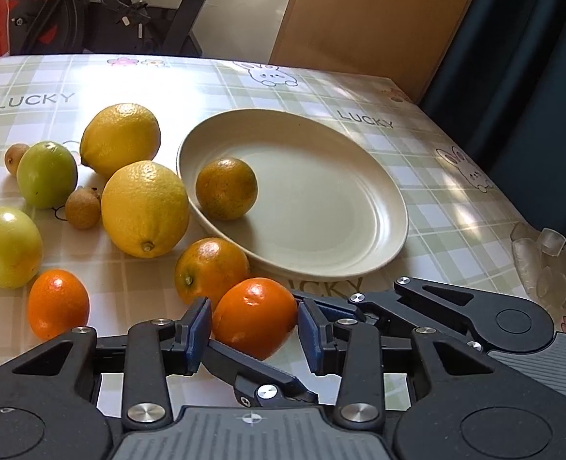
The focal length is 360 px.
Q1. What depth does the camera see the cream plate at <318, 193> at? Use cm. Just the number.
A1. 30.9

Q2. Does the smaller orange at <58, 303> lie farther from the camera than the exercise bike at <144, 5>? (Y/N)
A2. N.

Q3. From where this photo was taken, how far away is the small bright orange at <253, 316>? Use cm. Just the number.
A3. 13.6

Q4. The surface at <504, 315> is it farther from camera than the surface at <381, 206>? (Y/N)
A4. N.

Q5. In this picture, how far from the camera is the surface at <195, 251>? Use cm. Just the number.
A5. 18.6

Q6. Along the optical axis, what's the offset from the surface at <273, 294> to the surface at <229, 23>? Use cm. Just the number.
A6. 102.3

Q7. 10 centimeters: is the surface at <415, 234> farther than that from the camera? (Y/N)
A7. Y.

